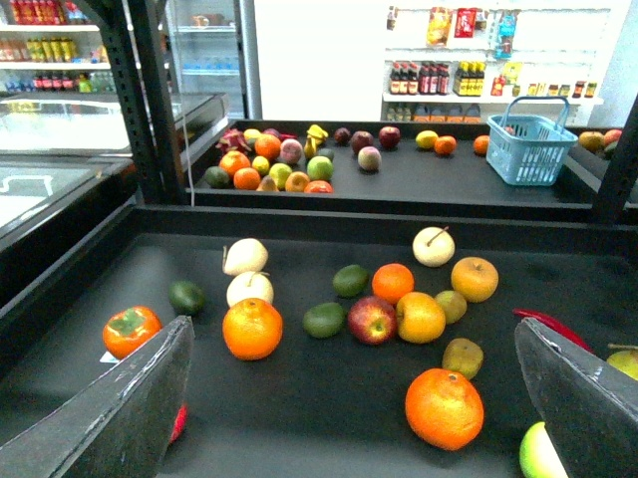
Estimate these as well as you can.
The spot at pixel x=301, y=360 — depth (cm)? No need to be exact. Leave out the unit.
63
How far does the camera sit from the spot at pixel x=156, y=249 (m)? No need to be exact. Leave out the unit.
0.92
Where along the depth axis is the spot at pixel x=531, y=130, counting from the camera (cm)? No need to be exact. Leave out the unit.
137
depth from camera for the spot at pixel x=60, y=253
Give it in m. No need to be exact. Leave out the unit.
0.77
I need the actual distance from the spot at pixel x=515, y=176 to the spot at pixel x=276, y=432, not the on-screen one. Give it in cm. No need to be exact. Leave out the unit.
108
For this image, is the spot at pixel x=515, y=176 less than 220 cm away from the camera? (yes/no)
yes
